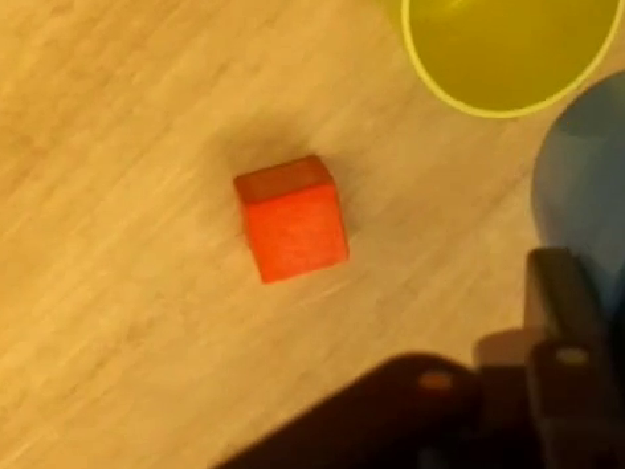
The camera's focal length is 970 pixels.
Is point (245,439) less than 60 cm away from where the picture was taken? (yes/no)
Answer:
Yes.
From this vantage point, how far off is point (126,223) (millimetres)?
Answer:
396
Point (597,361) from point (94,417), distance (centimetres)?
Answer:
34.4
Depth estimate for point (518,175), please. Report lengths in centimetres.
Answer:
42.8
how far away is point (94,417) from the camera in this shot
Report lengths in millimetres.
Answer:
437
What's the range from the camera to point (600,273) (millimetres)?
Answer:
154
